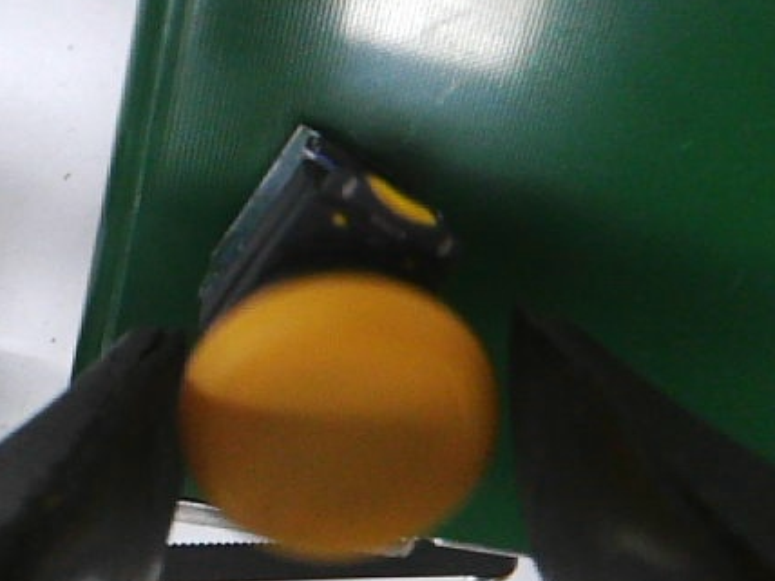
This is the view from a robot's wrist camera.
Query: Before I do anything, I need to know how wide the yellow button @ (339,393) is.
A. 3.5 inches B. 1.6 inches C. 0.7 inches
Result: B
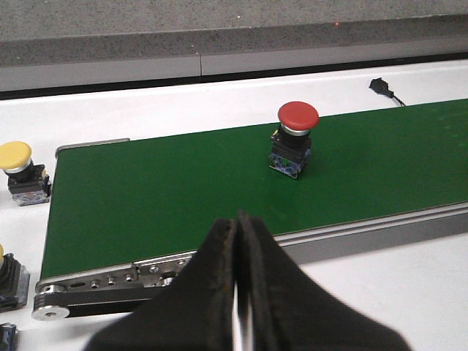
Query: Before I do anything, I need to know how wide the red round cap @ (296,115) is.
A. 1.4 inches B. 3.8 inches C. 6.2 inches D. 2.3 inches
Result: A
